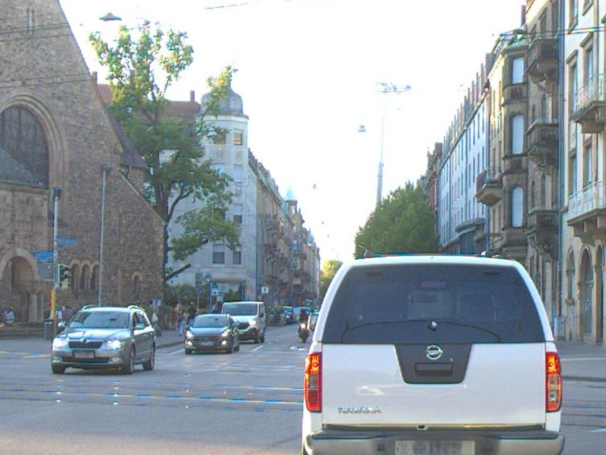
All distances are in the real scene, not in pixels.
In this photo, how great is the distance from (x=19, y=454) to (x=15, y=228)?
1949 inches

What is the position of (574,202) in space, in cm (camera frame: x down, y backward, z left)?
(-91, -4758, -1003)

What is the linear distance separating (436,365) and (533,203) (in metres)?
58.5

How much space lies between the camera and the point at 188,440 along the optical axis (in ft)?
48.2

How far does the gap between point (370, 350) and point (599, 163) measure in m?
40.7

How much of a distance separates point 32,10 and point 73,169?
29.5 ft

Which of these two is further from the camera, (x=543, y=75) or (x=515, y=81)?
(x=515, y=81)

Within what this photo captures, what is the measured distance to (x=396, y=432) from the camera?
27.2ft

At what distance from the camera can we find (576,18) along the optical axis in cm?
5466

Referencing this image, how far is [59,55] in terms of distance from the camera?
76631 millimetres

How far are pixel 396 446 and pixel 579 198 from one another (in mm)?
39264

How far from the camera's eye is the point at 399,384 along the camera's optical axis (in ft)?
27.3

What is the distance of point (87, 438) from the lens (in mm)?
15034

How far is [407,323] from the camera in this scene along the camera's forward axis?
9809mm

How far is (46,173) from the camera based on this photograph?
76566 mm

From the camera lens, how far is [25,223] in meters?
62.6

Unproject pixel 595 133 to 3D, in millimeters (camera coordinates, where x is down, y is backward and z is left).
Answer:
(-3285, -47079, -10690)

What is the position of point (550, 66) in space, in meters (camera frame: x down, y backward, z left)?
(-6.74, -56.83, -10.88)

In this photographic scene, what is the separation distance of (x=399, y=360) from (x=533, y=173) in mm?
57479
